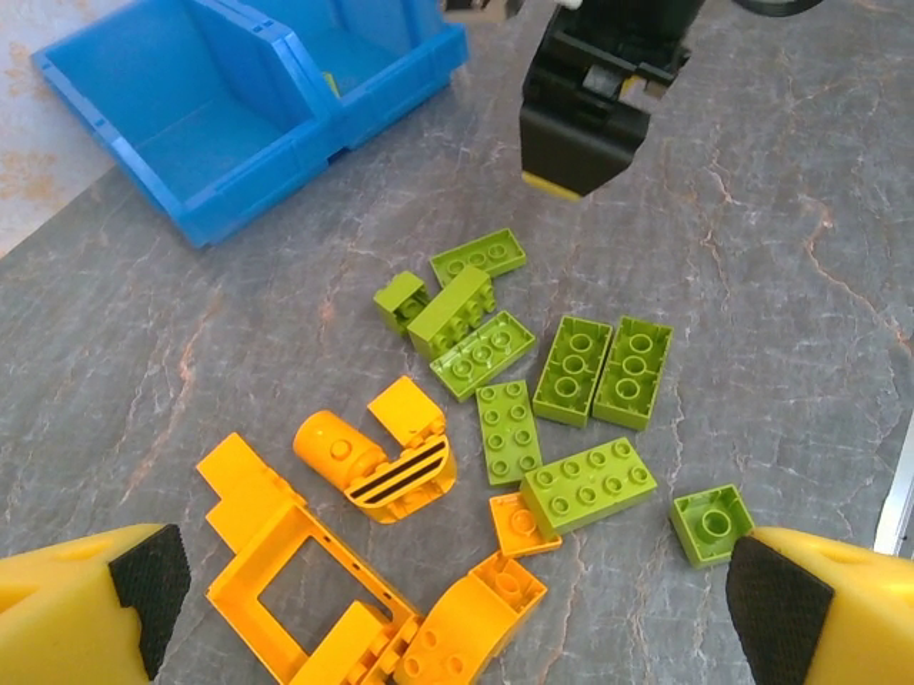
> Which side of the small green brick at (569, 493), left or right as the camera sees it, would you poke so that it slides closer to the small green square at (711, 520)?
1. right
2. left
2.
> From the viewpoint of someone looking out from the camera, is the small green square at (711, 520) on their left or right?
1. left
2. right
2.
